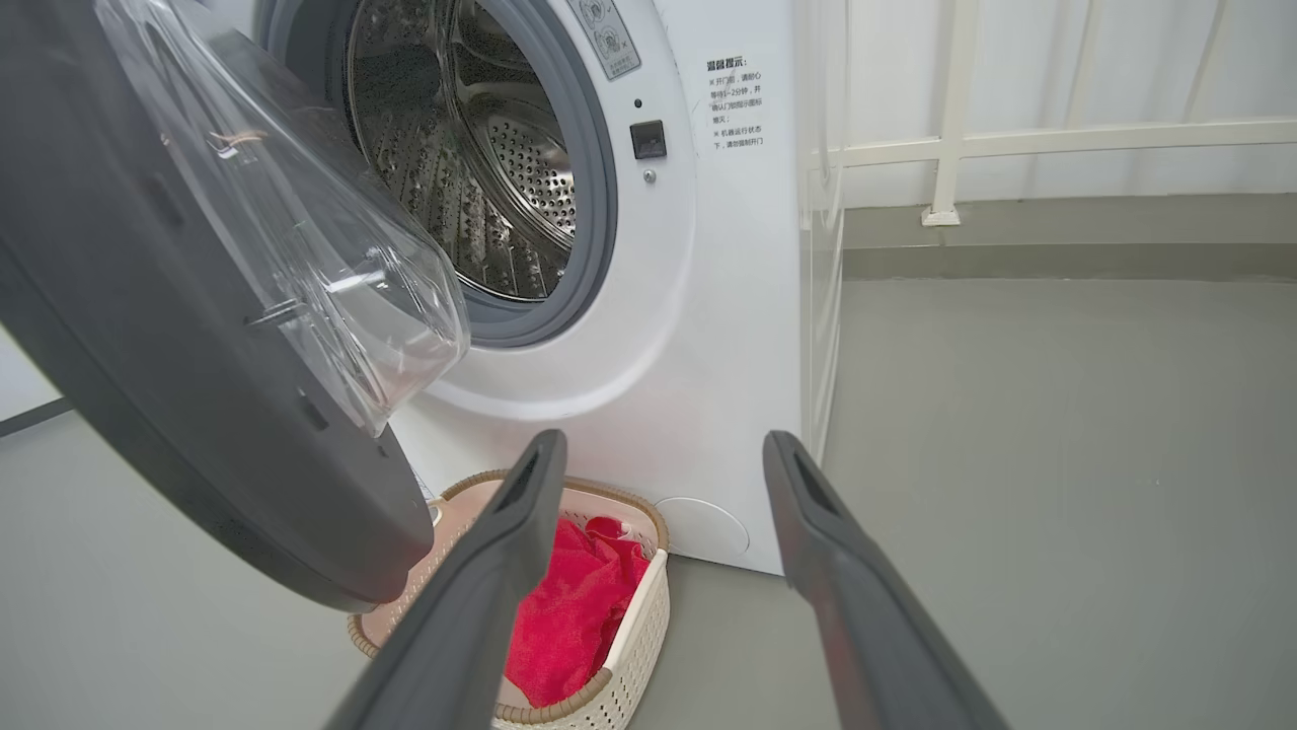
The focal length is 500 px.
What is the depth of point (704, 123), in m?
0.289
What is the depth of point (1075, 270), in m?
0.933
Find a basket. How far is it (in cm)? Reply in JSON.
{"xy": [601, 706], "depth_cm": 38.0}
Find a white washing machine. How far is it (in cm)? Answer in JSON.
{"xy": [651, 275], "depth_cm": 38.4}
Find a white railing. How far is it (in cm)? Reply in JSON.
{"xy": [961, 145], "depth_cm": 99.6}
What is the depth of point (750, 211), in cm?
31.1
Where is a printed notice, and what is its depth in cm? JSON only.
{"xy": [736, 102], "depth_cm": 27.7}
